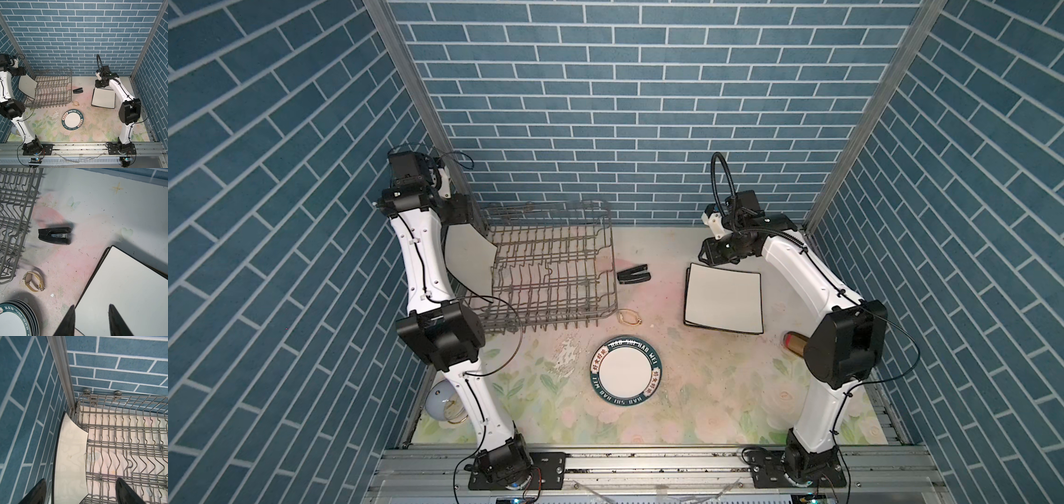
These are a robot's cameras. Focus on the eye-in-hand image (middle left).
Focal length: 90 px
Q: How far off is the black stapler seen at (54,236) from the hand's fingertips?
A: 25.0 centimetres
